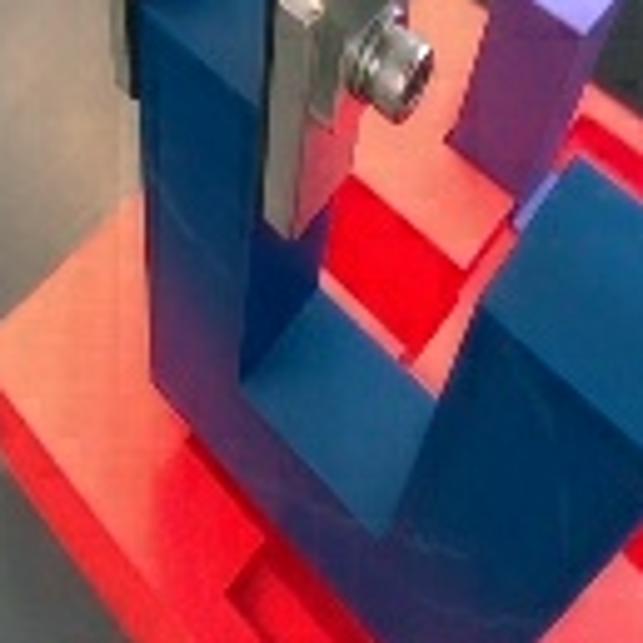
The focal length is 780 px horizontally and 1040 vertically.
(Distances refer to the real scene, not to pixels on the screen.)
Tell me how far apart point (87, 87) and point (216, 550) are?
214 mm

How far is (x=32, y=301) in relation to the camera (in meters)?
0.237

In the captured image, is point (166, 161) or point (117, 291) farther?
point (117, 291)

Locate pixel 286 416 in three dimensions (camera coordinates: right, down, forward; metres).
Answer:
(-0.008, 0.016, 0.178)

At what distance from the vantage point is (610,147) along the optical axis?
318 millimetres

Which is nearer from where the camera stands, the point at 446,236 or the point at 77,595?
the point at 77,595

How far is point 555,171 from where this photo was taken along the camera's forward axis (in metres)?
0.316

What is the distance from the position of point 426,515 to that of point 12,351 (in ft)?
0.456

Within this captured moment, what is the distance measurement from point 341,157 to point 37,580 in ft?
0.572

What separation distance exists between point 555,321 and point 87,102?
0.287m

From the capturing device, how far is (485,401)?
0.124 m

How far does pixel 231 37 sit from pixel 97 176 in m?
0.217

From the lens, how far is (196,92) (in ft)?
0.446

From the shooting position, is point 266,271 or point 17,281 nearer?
point 266,271

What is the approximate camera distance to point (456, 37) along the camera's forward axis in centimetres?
32.8

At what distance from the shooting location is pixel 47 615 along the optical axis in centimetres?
24.7

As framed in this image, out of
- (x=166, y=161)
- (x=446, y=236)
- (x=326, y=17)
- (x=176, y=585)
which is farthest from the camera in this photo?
(x=446, y=236)

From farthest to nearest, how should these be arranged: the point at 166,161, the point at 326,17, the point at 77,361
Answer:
the point at 77,361
the point at 166,161
the point at 326,17

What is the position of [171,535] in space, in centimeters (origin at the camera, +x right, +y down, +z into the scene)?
(-4.1, 4.4, 21.1)

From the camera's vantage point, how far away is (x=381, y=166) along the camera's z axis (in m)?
0.288

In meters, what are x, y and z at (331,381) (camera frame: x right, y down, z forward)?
(0.002, 0.010, 0.184)

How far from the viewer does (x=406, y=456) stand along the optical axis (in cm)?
17.9

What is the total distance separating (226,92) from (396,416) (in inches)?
3.01
